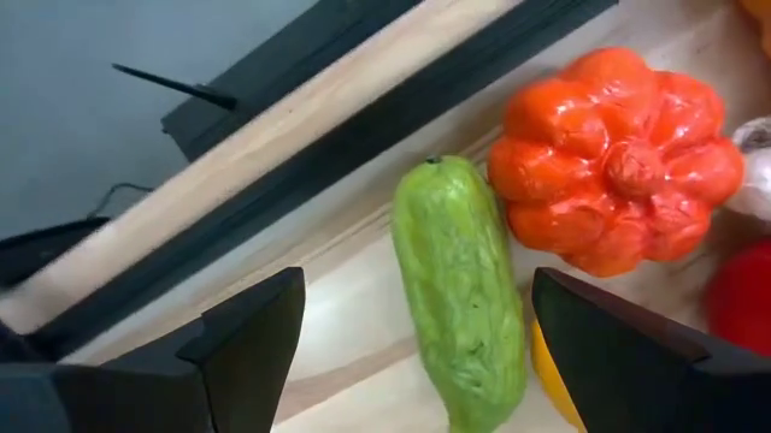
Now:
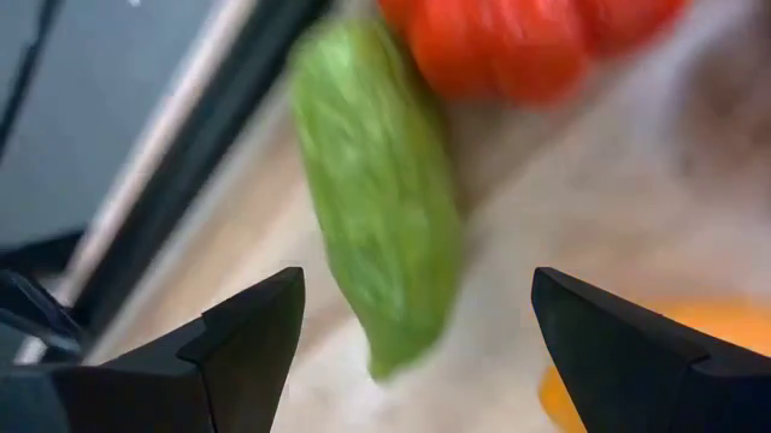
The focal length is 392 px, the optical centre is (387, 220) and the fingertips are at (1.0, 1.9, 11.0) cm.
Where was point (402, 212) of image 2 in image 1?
[500, 323]
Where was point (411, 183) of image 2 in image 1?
[507, 300]
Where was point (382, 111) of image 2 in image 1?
[491, 245]
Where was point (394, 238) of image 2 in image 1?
[497, 342]
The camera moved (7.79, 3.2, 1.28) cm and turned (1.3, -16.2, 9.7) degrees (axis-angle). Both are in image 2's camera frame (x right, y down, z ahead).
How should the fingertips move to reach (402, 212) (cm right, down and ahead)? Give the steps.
Same point in image 1: (500, 323)
Lens distortion: small
With the camera's turn undone = (500, 323) rotated by (-1.3, 16.2, -9.7) degrees = (656, 314)
Parallax in x = 656 - 402 = 254 px
Pixels from centre = 656 - 387 = 269 px
Depth = (focal length * move right - pixels from centre * move ahead) / parallax = (392 * 7.79 - 269 * 1.28) / 254 = (3053.68 - 344.32) / 254 = 2709.36 / 254 = 10.7 cm
Right of the camera = (x - centre x) * depth / focal length = (402 - 387) * 10.7 / 392 = 0.4 cm
Down from the camera = (y - centre y) * depth / focal length = (212 - 220) * 10.7 / 392 = -0.2 cm
From the fingertips = (right, down, depth) - fingertips = (0.4, -0.2, 10.7) - (1.0, 1.9, 11.0) = (-0.6, -2.1, -0.3) cm
Between the fingers? no
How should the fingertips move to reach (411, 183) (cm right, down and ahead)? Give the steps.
Same point in image 1: (507, 300)
Lens distortion: small
With the camera's turn undone = (507, 300) rotated by (-1.3, 16.2, -9.7) degrees = (660, 287)
Parallax in x = 660 - 411 = 249 px
Pixels from centre = 660 - 387 = 273 px
Depth = (focal length * move right - pixels from centre * move ahead) / parallax = (392 * 7.79 - 273 * 1.28) / 249 = (3053.68 - 349.44) / 249 = 2704.24 / 249 = 10.9 cm
Right of the camera = (x - centre x) * depth / focal length = (411 - 387) * 10.9 / 392 = 0.7 cm
Down from the camera = (y - centre y) * depth / focal length = (183 - 220) * 10.9 / 392 = -1.0 cm
From the fingertips = (right, down, depth) - fingertips = (0.7, -1.0, 10.9) - (1.0, 1.9, 11.0) = (-0.3, -2.9, -0.1) cm
Between the fingers? no
